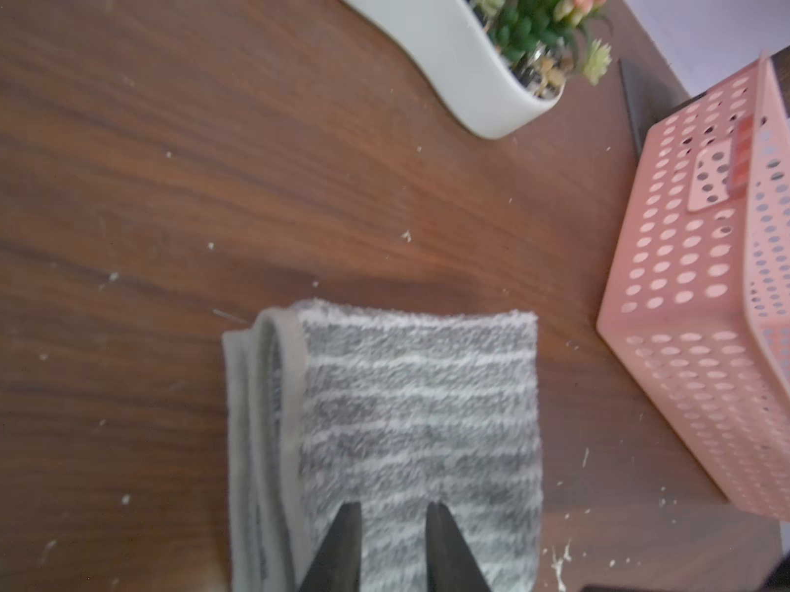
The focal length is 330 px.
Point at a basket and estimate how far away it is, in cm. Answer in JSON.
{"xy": [721, 321], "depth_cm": 18.1}
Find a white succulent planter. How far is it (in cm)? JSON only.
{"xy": [437, 31], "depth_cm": 15.7}
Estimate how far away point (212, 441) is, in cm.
11.6
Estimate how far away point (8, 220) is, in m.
0.10
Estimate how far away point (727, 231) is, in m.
0.20
